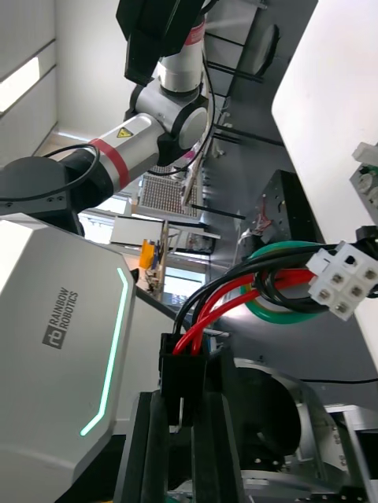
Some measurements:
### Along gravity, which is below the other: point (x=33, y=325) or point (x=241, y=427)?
Point (x=241, y=427)

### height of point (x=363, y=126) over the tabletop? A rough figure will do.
0 cm

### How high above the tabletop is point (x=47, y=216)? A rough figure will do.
46 cm

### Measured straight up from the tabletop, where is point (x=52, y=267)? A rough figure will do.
42 cm

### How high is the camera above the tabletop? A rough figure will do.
35 cm

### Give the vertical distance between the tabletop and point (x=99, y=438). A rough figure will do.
34 cm

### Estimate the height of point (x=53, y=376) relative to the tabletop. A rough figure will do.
39 cm

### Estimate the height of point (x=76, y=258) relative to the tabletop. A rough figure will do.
40 cm

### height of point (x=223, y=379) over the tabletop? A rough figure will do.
19 cm

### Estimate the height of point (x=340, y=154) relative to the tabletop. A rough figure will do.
0 cm

